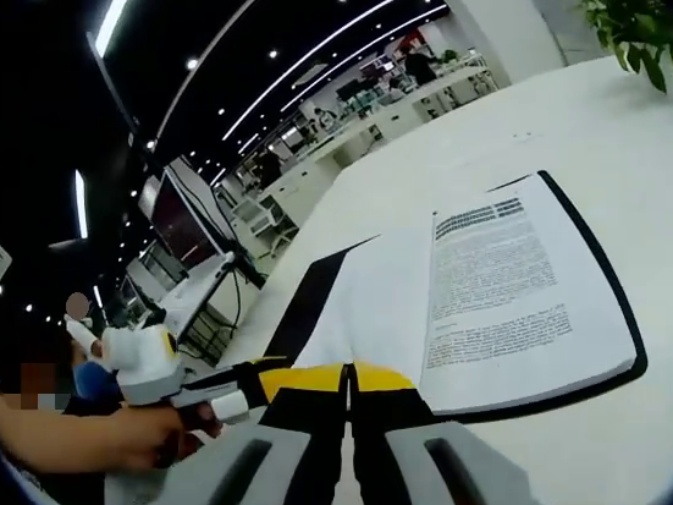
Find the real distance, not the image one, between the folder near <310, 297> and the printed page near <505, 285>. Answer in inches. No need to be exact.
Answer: 13 inches
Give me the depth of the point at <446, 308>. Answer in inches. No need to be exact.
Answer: 9 inches
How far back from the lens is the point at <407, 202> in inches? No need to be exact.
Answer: 20 inches
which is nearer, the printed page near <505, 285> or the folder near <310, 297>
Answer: the printed page
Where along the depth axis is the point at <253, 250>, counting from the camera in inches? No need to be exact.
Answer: 141 inches
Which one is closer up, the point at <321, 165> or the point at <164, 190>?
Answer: the point at <164, 190>
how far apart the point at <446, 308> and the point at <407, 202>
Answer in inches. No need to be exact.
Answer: 12 inches
